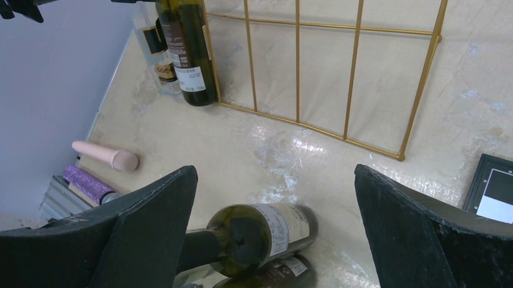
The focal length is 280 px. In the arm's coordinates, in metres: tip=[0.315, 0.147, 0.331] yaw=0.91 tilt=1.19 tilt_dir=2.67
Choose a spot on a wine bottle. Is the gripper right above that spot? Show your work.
Wine bottle: at (179, 7)
Spot straight below the gripper: (362, 218)
Offset right in the image: about -0.217 m
Offset up in the image: about 0.311 m
Image right, in the arm's axes = (cos(yaw), sin(yaw)) = (cos(0.91), sin(0.91)) = (0.614, 0.790)
Image up, in the arm's axes = (-sin(yaw), cos(yaw)) = (-0.790, 0.614)
Move = offset right * image right + offset up * image up = -0.217 * (0.614, 0.790) + 0.311 * (-0.790, 0.614) = (-0.379, 0.020) m
Target = tip + move = (0.315, 0.147) + (-0.379, 0.020) = (-0.064, 0.167) m
Length of the move = sqrt((-0.379)^2 + 0.020^2) = 0.380 m
Lined up (within 0.02 m)? 0.380 >= 0.02, so no
